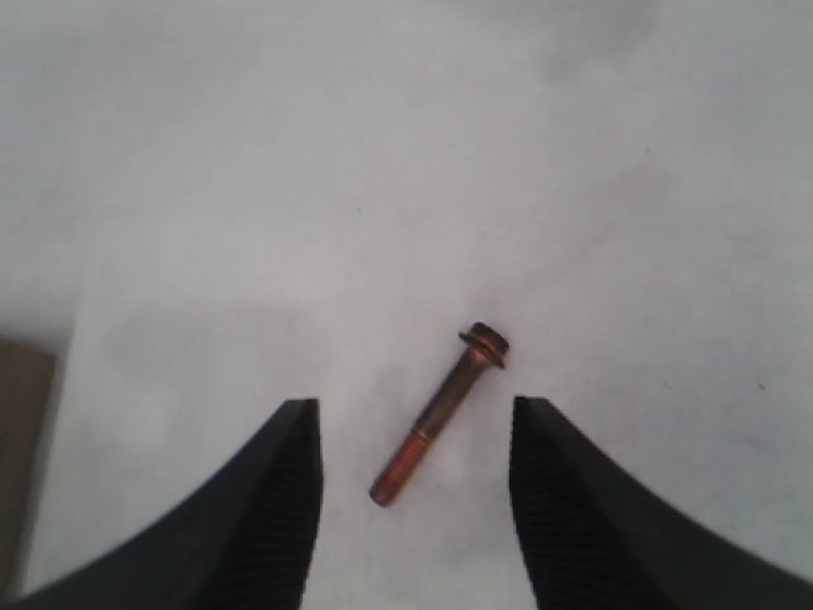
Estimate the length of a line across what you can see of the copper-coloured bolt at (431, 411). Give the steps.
Actual size ≈ 6.6 cm
Endpoints: (374, 482), (497, 331)
Size in pixels = √((497 − 374)² + (482 − 331)²) = 195 px
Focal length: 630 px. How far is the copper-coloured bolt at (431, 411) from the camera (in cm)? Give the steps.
Distance = focal length × actual size ÷ size in pixels = 630 × 6.6 ÷ 195 = 21.3 cm
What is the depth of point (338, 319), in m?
0.238
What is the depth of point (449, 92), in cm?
25.8
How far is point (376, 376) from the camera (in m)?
0.228
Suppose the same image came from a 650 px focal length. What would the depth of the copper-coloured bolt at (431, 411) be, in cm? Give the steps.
Distance = focal length × actual size ÷ size in pixels = 650 × 6.6 ÷ 195 = 22.0 cm
